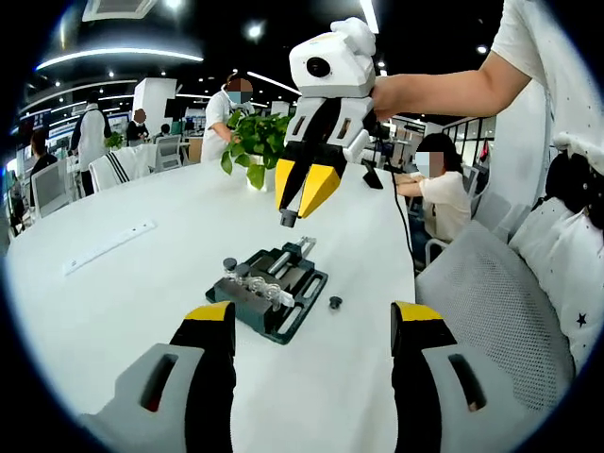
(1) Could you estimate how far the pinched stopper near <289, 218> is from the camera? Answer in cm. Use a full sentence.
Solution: The pinched stopper near <289, 218> sits 17 centimeters from the camera.
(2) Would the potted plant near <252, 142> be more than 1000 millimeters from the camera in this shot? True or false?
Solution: False
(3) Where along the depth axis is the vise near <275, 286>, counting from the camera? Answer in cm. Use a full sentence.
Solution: Relative to the camera, the vise near <275, 286> sits at a depth of 23 centimeters.
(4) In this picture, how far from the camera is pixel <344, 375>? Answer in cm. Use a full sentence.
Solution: Relative to the camera, pixel <344, 375> sits at a depth of 17 centimeters.
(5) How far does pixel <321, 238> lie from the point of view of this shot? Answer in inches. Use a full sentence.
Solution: Pixel <321, 238> is at a depth of 18 inches.
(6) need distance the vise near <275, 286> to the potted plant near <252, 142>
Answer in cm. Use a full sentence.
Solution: From the vise near <275, 286> to the potted plant near <252, 142> it is 54 centimeters.
